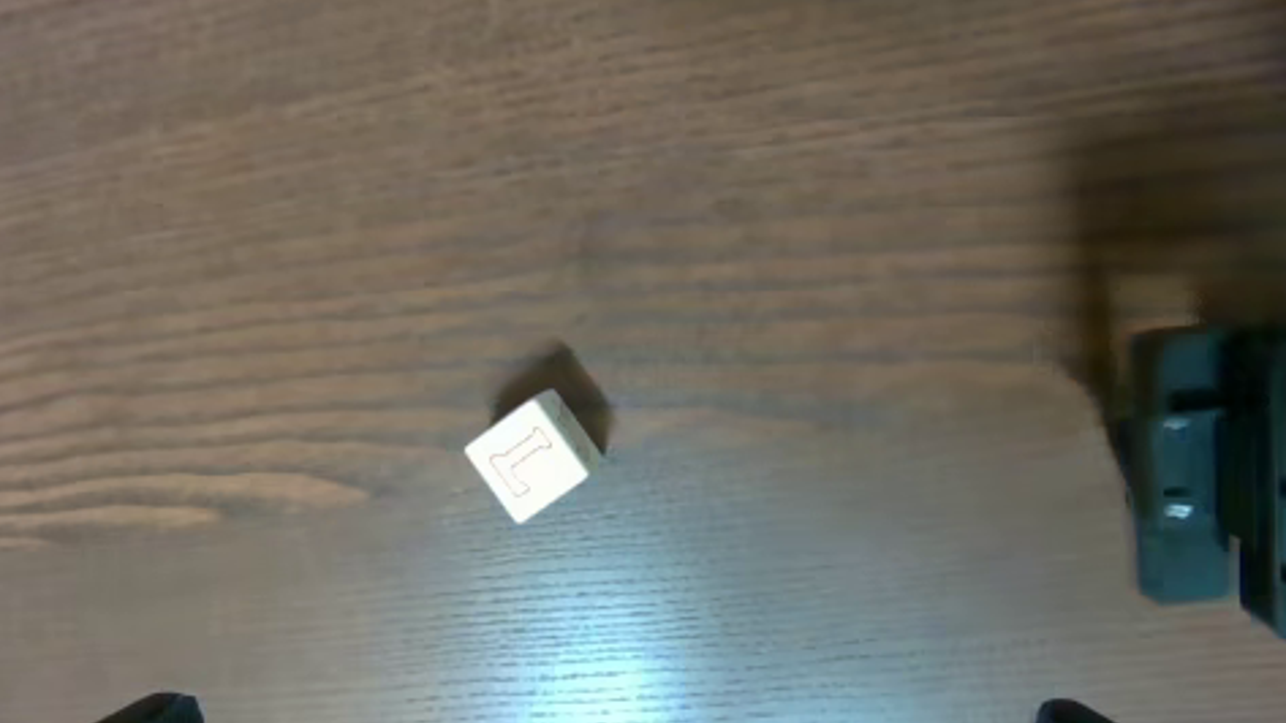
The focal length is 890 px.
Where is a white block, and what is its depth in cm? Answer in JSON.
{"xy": [534, 455], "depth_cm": 27.9}
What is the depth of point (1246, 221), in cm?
26.5
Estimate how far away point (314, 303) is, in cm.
31.4
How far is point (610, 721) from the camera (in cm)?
32.1
